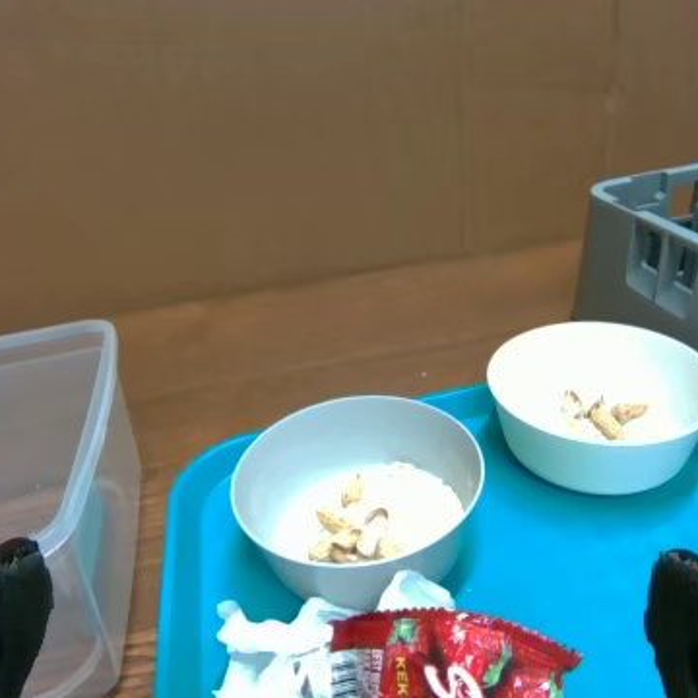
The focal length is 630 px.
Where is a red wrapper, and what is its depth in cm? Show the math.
Pixel: (408, 652)
Edges: (334, 654), (578, 654)
Span in the image = 578 - 334 = 244 px
Physical span ≈ 7.7 cm
Depth = focal length · physical span / span in the image = 630 · 7.7 / 244 = 19.9 cm
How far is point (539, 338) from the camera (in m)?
0.394
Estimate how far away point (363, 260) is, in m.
0.625
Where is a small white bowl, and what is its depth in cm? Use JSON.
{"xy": [623, 361], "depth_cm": 38.8}
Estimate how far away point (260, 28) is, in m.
0.513
